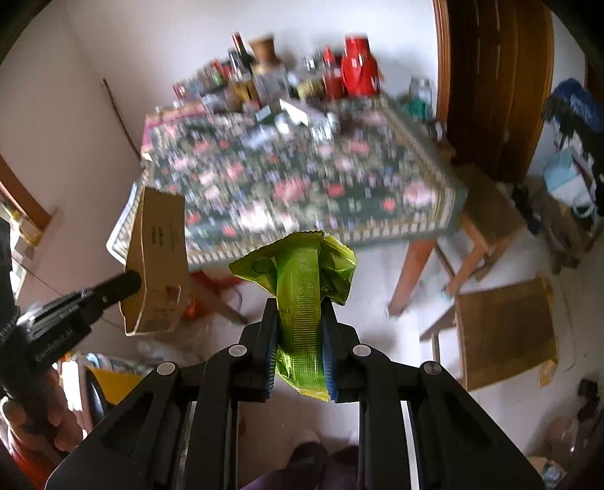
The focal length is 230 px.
straight-line distance the green wrapper seen at (302, 279) to pixel (168, 347) = 939 millimeters.
range pixel (373, 205) to pixel (315, 120) = 280 millimeters.
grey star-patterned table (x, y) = Not found.
